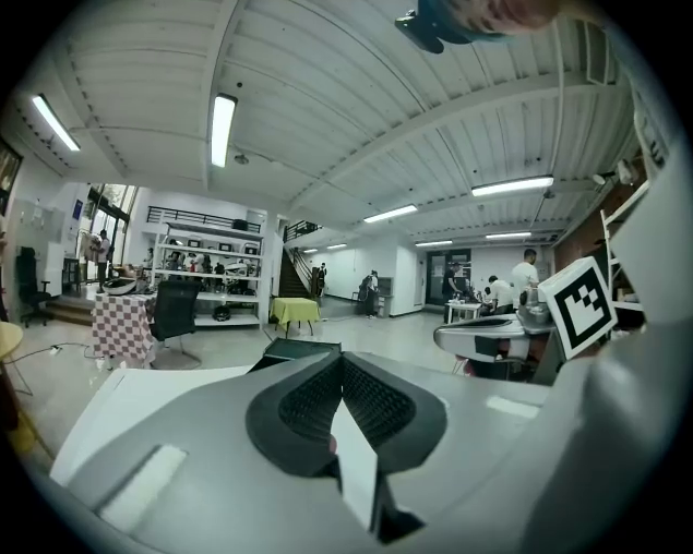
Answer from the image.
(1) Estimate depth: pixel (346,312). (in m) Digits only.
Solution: 4.92
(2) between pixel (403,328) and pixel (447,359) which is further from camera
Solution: pixel (403,328)
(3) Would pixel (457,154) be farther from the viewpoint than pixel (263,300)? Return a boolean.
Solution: false
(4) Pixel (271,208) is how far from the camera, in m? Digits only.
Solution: 3.41
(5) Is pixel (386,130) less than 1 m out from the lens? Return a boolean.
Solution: false
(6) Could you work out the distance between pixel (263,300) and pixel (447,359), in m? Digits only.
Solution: 3.63
